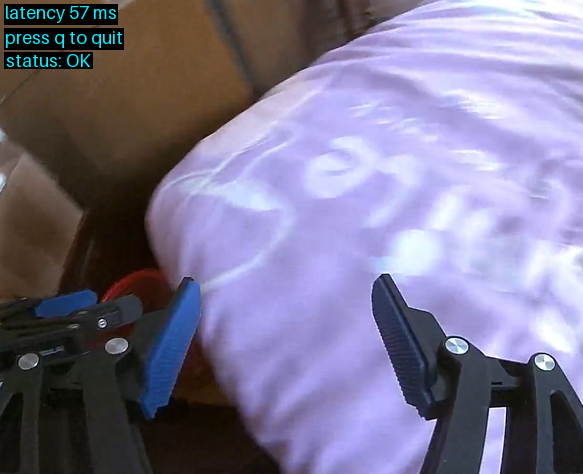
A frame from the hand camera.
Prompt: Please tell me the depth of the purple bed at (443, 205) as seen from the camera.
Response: 20.2 centimeters

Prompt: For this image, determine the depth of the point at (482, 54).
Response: 26.3 centimeters

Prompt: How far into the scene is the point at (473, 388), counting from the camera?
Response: 6.0 centimeters

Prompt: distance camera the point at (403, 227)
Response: 20.5 centimeters

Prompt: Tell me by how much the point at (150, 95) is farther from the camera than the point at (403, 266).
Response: 21.2 centimeters

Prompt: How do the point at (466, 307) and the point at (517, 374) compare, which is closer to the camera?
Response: the point at (517, 374)

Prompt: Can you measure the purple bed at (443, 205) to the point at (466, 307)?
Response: 7.3 centimeters

